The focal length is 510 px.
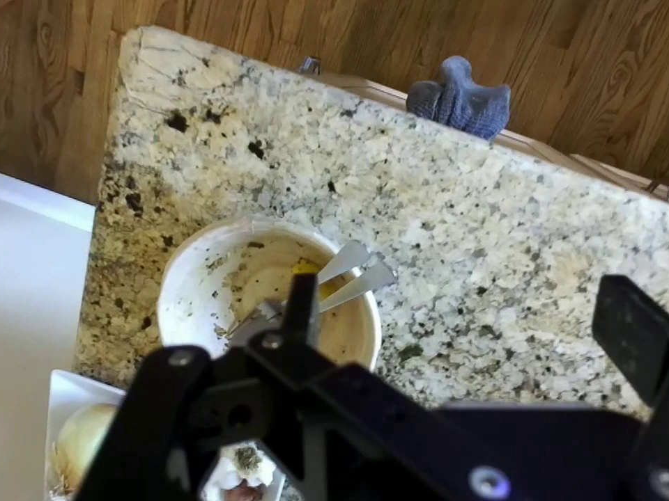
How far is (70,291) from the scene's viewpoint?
4.080 ft

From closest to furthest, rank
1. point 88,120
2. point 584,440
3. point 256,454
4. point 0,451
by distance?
point 584,440, point 256,454, point 0,451, point 88,120

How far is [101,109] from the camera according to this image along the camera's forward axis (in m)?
1.530

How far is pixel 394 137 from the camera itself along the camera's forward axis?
44.5 centimetres

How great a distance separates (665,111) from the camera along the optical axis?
1.196 meters

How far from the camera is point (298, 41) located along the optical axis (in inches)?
52.75

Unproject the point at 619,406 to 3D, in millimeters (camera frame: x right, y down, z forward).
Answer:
(272, 149, 473)

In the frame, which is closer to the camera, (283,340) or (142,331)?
(283,340)

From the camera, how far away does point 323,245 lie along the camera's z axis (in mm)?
421

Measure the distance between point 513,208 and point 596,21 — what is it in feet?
3.284

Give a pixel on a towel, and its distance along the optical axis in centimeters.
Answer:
(460, 105), 53.1 centimeters

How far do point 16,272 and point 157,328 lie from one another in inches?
34.87

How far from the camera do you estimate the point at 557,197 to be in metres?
0.429

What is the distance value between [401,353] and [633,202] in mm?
250

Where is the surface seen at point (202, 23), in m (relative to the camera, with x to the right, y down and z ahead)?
(-0.349, -0.605, 1.383)

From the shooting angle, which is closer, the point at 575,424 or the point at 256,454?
the point at 575,424

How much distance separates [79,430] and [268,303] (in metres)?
0.235

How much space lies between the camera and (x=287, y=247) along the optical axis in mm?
483
